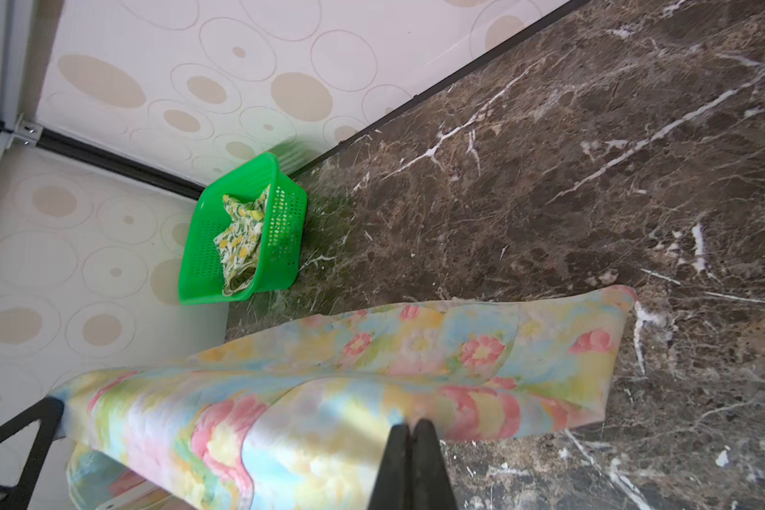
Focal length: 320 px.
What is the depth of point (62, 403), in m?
0.28
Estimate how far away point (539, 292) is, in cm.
34.3
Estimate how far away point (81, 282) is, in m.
0.63
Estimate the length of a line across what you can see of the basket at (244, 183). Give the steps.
True size ≈ 26.8 cm
Edges: (235, 300), (253, 158)
Apparent size = √((253 − 235)² + (300 − 158)²) = 143 px
